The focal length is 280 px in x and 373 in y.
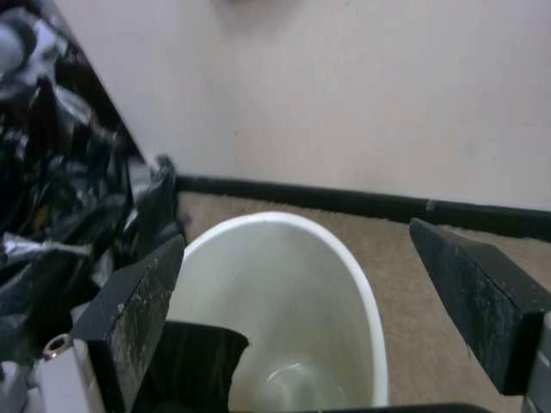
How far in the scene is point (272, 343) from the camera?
419mm

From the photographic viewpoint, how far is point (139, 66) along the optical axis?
60.8cm

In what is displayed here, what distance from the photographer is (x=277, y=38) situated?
45.2 centimetres

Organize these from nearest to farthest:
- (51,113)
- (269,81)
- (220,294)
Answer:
(220,294) < (269,81) < (51,113)

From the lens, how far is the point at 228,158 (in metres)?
0.696

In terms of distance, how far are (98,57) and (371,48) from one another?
612 millimetres

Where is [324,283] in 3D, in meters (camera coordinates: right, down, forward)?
(0.058, 0.066, 0.332)

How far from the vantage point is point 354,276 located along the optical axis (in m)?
0.276

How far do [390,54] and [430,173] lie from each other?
7.70 inches

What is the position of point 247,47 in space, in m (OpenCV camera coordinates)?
(-0.050, -0.211, 0.482)

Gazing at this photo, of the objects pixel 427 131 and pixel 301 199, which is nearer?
pixel 427 131

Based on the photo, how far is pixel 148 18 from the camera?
51.8 centimetres

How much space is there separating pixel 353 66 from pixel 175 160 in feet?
1.782

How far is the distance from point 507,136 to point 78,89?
92.2cm

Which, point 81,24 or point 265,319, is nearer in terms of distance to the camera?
point 265,319

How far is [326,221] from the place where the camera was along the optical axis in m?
0.652

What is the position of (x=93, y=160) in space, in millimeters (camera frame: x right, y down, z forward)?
(-480, -98, 728)

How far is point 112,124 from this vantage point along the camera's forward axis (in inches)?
29.89

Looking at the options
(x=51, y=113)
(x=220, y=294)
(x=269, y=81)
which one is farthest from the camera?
(x=51, y=113)

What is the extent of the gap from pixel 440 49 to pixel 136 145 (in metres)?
0.776

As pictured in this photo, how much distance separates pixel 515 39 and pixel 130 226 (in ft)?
2.674

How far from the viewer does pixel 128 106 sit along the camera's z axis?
717mm

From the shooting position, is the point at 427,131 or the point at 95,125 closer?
the point at 427,131
